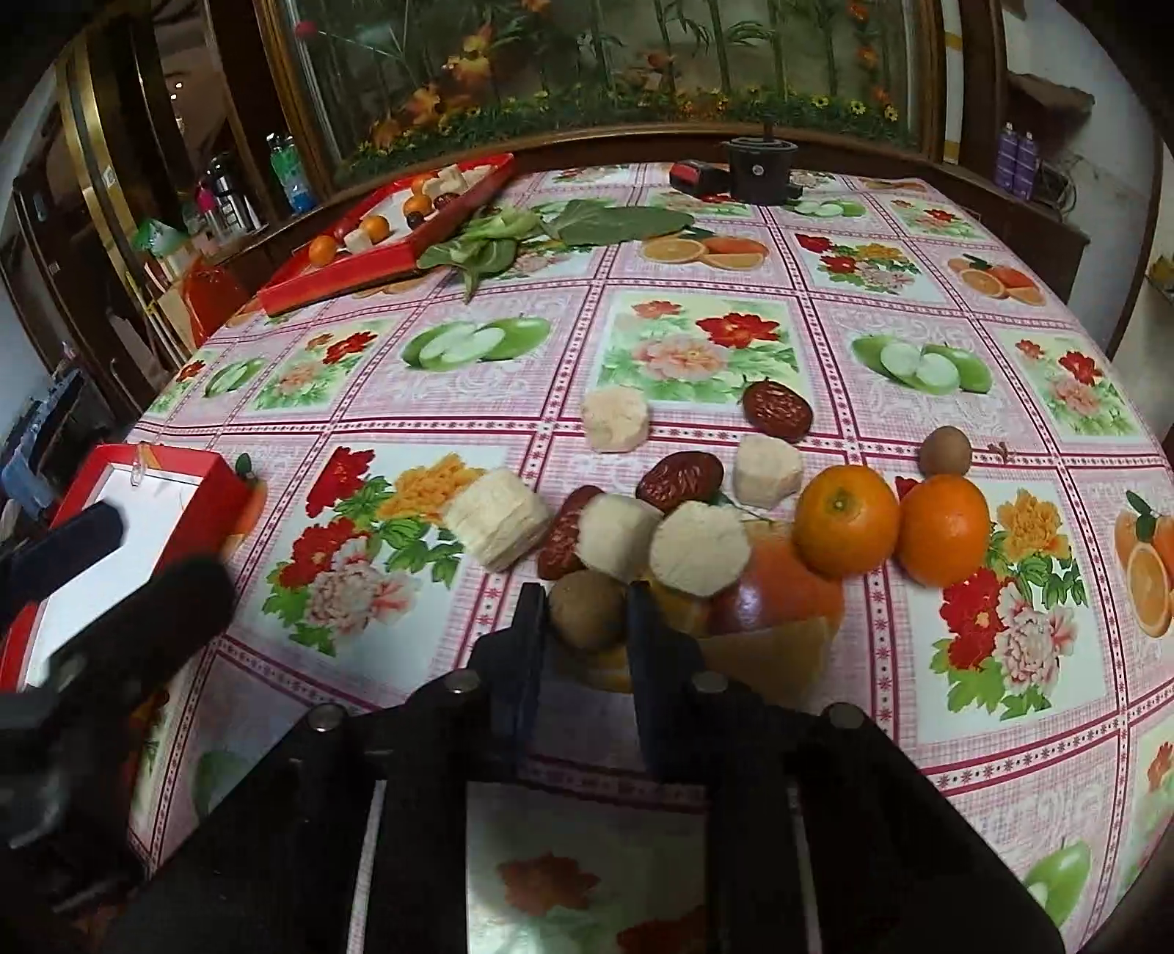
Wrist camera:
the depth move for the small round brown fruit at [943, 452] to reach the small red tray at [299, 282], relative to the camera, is farther
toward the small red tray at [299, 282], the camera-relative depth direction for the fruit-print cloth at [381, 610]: farther
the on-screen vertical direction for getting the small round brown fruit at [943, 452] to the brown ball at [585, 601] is down
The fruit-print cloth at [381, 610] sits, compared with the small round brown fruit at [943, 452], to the left in the photo.
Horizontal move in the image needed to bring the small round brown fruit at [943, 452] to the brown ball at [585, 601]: left.
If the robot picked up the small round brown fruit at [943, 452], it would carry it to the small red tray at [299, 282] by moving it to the left in the frame.
